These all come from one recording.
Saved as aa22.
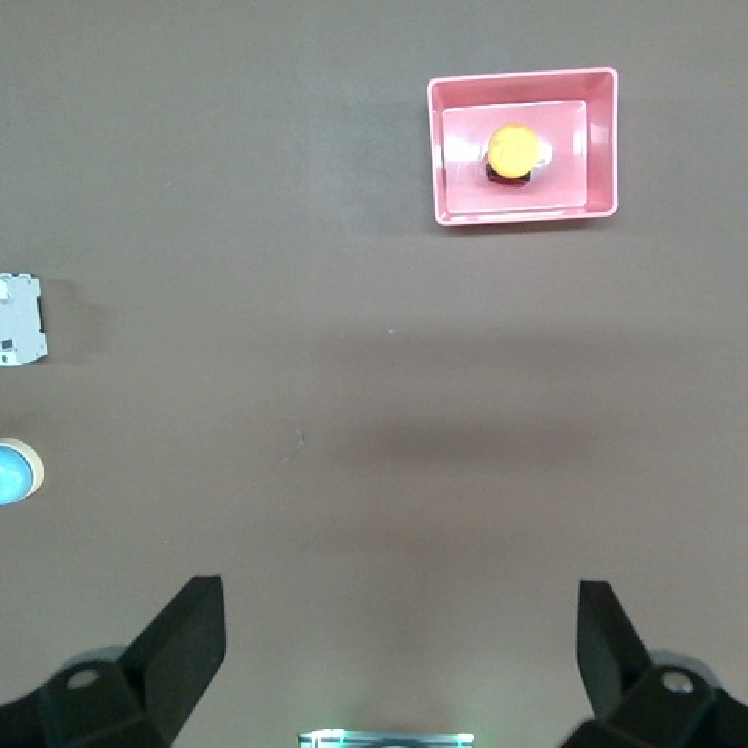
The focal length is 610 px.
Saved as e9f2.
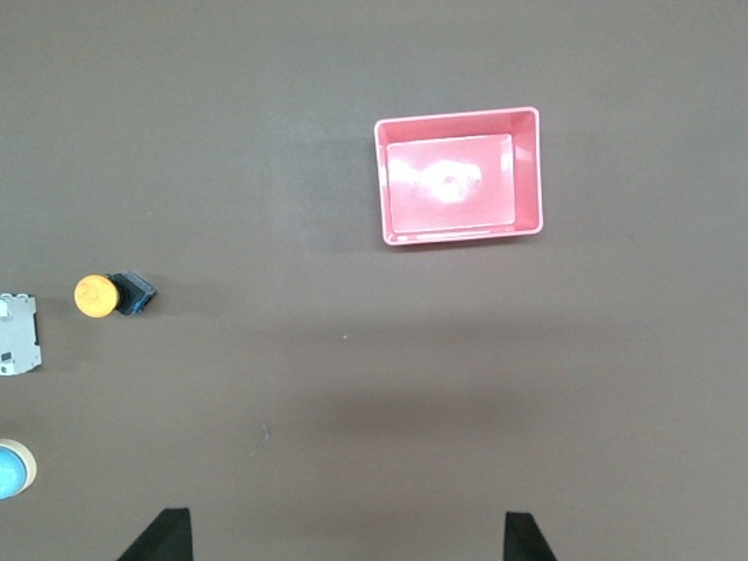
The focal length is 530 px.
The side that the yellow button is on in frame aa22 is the right.
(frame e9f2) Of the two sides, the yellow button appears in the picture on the left.
